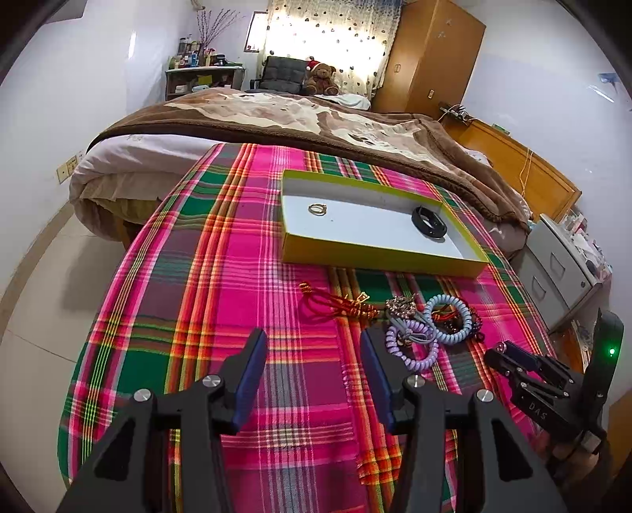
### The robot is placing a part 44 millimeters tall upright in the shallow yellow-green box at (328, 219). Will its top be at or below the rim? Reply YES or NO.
NO.

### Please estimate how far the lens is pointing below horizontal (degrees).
Approx. 41°.

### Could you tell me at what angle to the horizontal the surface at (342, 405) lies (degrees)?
Approx. 0°.

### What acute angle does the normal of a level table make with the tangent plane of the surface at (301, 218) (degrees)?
Approx. 89°.

